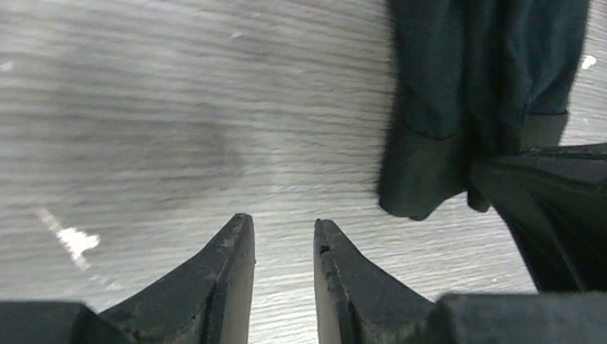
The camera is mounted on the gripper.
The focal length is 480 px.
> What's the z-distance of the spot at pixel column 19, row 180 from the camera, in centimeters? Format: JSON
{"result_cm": 12.7}
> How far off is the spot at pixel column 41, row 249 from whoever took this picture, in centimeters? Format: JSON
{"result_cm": 13.6}
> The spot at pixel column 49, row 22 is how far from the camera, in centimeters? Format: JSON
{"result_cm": 12.0}
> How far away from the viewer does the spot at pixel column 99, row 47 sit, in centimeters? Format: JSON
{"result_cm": 12.8}
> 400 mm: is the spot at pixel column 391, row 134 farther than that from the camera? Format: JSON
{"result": false}
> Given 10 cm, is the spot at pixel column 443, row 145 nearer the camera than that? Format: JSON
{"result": false}
